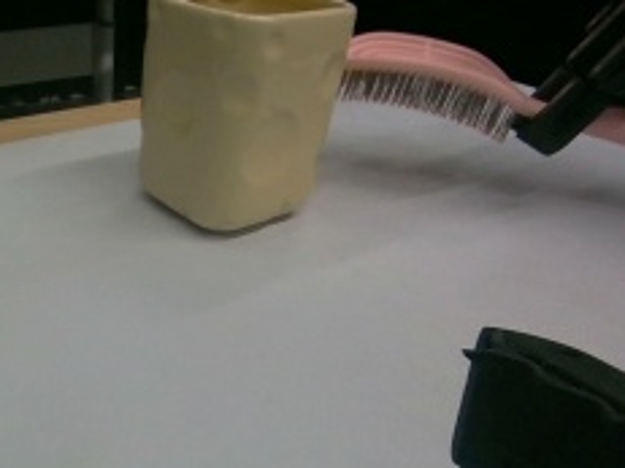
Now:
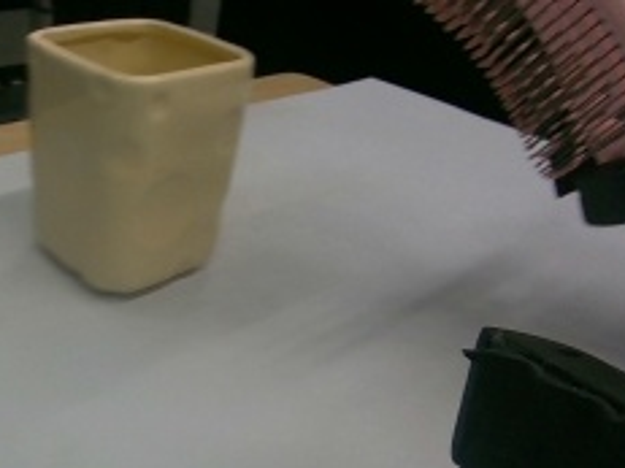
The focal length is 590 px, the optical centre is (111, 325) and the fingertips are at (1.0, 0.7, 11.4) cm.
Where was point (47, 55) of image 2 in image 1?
[172, 6]
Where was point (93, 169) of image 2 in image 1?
[209, 107]
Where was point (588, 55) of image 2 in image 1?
out of view
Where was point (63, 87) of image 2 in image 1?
[185, 33]
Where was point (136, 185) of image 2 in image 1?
[249, 121]
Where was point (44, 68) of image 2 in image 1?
[167, 19]
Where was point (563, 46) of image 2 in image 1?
out of view
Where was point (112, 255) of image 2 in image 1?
[220, 192]
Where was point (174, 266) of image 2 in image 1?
[275, 207]
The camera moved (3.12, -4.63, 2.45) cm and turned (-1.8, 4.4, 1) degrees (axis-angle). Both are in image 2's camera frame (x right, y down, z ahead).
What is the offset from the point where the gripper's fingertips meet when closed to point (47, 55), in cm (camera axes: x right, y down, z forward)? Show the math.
Match in image 1: (172, 6)
Lens distortion: small
With the camera's turn undone = (172, 6) rotated by (1.8, -4.4, -1) degrees = (121, -17)
Shift in x = 121 - 47 = 74 px
Pixels from centre = 121 - 111 = 10 px
Depth = (focal length * move right - pixels from centre * move ahead) / shift = (590 * 3.12 - 10 * 2.45) / 74 = (1840.8 - 24.5) / 74 = 1816.3 / 74 = 24.5 cm
Right of the camera = (x - centre x) * depth / focal length = (47 - 111) * 24.5 / 590 = -2.7 cm
Down from the camera = (y - centre y) * depth / focal length = (55 - 325) * 24.5 / 590 = -11.2 cm
From the fingertips = (right, down, depth) - fingertips = (-2.7, -11.2, 24.5) - (1.0, 0.7, 11.4) = (-3.7, -11.9, 13.1) cm
If I closed now, would that point be between the fingertips? no
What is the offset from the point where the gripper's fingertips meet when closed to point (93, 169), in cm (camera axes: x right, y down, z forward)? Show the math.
Match in image 1: (209, 107)
Lens distortion: small
With the camera's turn undone = (209, 107) rotated by (1.8, -4.4, -1) degrees = (160, 87)
Shift in y = 87 - 169 = -82 px
Pixels from centre = 87 - 325 = -238 px
Depth = (focal length * move down - pixels from centre * move ahead) / shift = (590 * (-4.63) - (-238) * 2.45) / (-82) = (-2731.7 - (-583.1)) / (-82) = -2148.6 / (-82) = 26.2 cm
Right of the camera = (x - centre x) * depth / focal length = (93 - 111) * 26.2 / 590 = -0.8 cm
Down from the camera = (y - centre y) * depth / focal length = (169 - 325) * 26.2 / 590 = -6.9 cm
From the fingertips = (right, down, depth) - fingertips = (-0.8, -6.9, 26.2) - (1.0, 0.7, 11.4) = (-1.8, -7.6, 14.8) cm
If I closed now, would that point be between the fingertips? no
